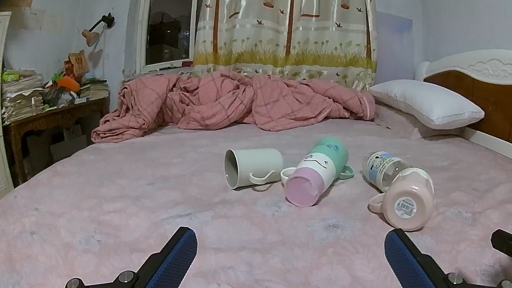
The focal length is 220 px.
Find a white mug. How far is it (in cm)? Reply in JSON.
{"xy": [254, 168], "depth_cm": 43.9}
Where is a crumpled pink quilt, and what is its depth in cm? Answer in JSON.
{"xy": [232, 104], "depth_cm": 103.7}
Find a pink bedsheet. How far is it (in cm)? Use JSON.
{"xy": [108, 230], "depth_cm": 26.8}
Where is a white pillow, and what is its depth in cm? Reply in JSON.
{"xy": [428, 104], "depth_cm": 85.0}
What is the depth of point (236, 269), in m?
0.233
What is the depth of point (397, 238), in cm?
9.5
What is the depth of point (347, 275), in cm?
22.8
